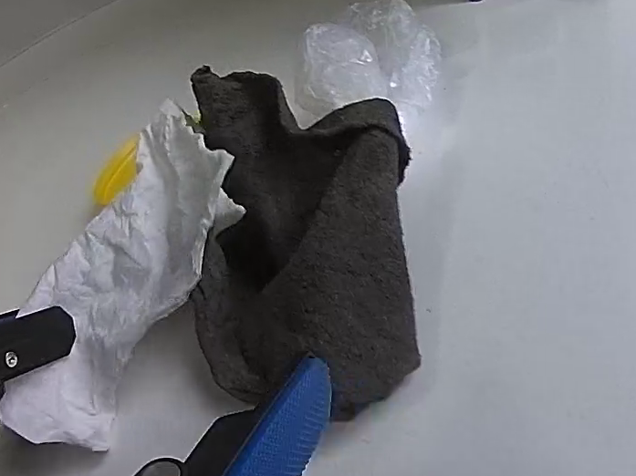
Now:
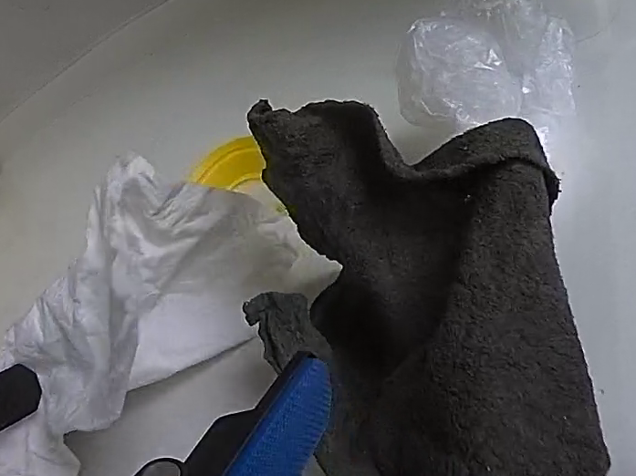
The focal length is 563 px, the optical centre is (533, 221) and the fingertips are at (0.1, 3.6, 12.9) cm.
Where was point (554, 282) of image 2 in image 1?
[392, 219]
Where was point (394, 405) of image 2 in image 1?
[263, 304]
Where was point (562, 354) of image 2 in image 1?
[389, 271]
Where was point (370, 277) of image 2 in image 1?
[260, 208]
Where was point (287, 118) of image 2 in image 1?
[216, 80]
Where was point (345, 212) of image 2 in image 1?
[247, 157]
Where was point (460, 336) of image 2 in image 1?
[314, 246]
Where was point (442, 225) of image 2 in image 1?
[318, 176]
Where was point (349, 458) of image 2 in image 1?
[223, 345]
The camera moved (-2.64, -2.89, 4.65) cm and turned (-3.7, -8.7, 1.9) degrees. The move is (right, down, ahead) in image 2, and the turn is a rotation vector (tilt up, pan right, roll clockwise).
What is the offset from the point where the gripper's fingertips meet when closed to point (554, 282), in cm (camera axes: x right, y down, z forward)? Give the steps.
Match in image 1: (392, 219)
Lens distortion: small
Without the rotation = (392, 219) rotated by (3.7, 8.7, -1.9) degrees = (479, 186)
Disparity in y = 186 - 282 = -96 px
Pixels from centre = 186 - 221 = -35 px
Depth = (focal length * move down - pixels from centre * move ahead) / disparity = (563 * (-2.89) - (-35) * 4.65) / (-96) = (-1627.07 - (-162.75)) / (-96) = -1464.32 / (-96) = 15.3 cm
Right of the camera = (x - centre x) * depth / focal length = (554 - 533) * 15.3 / 563 = 0.6 cm
Down from the camera = (y - centre y) * depth / focal length = (282 - 221) * 15.3 / 563 = 1.7 cm
From the fingertips = (right, down, depth) - fingertips = (0.6, 1.7, 15.3) - (0.1, 3.6, 12.9) = (0.5, -1.9, 2.4) cm
Between the fingers? no
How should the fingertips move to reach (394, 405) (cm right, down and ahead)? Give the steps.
Match in image 1: (263, 304)
Lens distortion: large, but it has little effect on this depth
Without the rotation = (263, 304) rotated by (3.7, 8.7, -1.9) degrees = (365, 270)
Disparity in y = 270 - 405 = -135 px
Pixels from centre = 270 - 221 = 49 px
Depth = (focal length * move down - pixels from centre * move ahead) / disparity = (563 * (-2.89) - 49 * 4.65) / (-135) = (-1627.07 - 227.85) / (-135) = -1854.92 / (-135) = 13.7 cm
Right of the camera ~ -3.6 cm
Down from the camera ~ 4.8 cm
From the fingertips = (right, down, depth) - fingertips = (-3.6, 4.8, 13.7) - (0.1, 3.6, 12.9) = (-3.7, 1.2, 0.8) cm
Between the fingers? maybe
